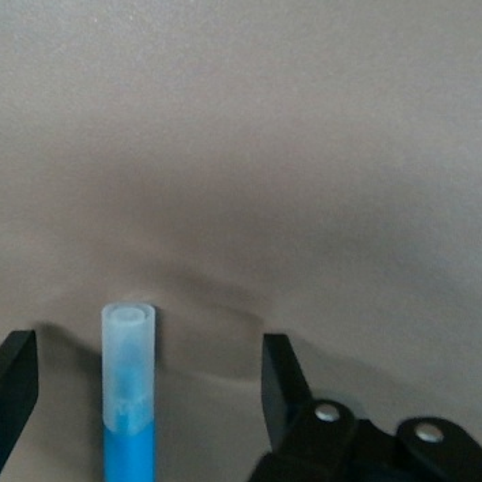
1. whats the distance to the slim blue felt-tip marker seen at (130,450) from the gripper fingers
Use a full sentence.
From the fingertips, the distance to the slim blue felt-tip marker seen at (130,450) comes to 0.026 m.
